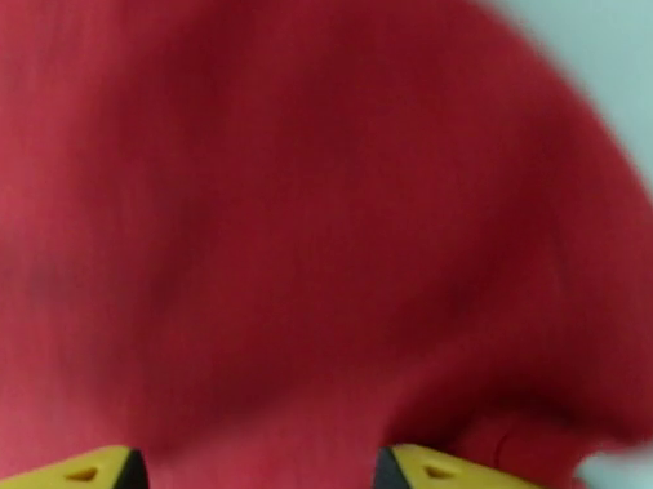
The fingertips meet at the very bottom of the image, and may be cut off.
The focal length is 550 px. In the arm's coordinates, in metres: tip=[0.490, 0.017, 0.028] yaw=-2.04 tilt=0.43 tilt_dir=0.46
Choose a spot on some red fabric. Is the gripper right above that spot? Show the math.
Red fabric: pixel (155, 161)
Going straight down, the gripper lands at: (299, 447)
Gap right in the picture ~ -0.027 m
Gap up in the picture ~ 0.054 m
Picture right, in the arm's axes = (cos(yaw), sin(yaw)) = (cos(-2.04), sin(-2.04)) = (-0.452, -0.892)
Picture up, in the arm's axes = (-sin(yaw), cos(yaw)) = (0.892, -0.452)
Move = gap right * picture right + gap up * picture up = -0.027 * (-0.452, -0.892) + 0.054 * (0.892, -0.452) = (0.060, 0.000) m
Goal = tip + move = (0.490, 0.017) + (0.060, 0.000) = (0.550, 0.017) m
Length of the move = sqrt(0.060**2 + 0.000**2) = 0.060 m
Lined up (within 0.02 m)? 0.060 >= 0.02, so no
